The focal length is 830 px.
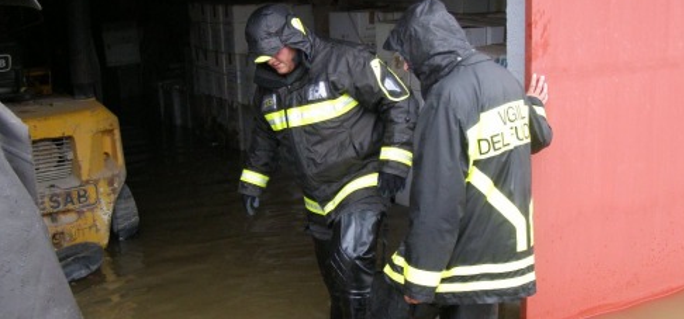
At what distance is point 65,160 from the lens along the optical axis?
18.8ft

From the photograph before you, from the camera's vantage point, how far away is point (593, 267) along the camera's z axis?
450cm

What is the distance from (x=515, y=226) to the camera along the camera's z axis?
125 inches

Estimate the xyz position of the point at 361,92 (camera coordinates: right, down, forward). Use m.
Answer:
(0.09, -0.33, 4.05)

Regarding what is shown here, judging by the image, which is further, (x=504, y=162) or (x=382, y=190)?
(x=382, y=190)

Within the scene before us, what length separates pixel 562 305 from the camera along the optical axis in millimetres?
4433

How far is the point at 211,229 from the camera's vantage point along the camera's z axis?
6544 mm

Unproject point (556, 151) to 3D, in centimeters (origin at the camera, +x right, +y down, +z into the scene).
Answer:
(108, -4, 417)

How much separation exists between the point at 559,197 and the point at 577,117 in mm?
422

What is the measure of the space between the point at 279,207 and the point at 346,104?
125 inches

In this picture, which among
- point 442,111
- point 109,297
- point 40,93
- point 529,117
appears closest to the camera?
point 442,111

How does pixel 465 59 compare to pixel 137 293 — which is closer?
pixel 465 59

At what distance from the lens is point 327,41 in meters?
4.26

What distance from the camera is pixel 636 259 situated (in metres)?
4.68

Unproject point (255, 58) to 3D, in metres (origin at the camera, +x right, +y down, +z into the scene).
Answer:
(-0.42, -0.50, 4.07)

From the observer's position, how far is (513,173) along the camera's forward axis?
3.13 metres

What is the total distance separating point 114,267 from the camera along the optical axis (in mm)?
5787

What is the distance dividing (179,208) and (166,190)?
705 millimetres

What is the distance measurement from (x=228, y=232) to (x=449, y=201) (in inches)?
147

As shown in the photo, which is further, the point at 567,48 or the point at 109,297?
the point at 109,297

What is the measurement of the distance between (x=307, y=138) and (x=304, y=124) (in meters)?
0.07

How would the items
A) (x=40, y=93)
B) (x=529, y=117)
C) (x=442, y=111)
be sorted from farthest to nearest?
(x=40, y=93)
(x=529, y=117)
(x=442, y=111)

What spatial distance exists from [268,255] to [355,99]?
2165mm
